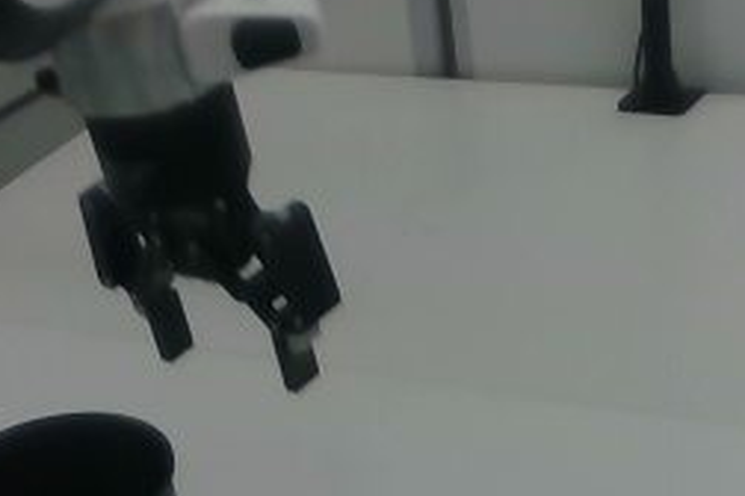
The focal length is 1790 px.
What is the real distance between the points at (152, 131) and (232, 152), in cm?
4.5
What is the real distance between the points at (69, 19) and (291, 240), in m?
0.166
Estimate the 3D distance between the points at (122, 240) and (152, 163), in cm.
11.0
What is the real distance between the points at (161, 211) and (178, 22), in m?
0.096
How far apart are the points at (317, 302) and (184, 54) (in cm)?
14.1
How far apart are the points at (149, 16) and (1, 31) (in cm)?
9.6
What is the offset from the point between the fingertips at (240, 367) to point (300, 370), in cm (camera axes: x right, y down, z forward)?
3.4, 0.4, -4.1
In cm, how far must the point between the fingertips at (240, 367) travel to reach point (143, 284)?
6.8
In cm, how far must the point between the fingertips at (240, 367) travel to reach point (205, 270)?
7.0
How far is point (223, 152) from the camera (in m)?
0.876
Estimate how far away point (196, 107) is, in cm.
86.5
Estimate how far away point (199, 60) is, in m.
0.837
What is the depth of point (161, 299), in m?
0.978
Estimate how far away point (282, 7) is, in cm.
84.0
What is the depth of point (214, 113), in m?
0.865
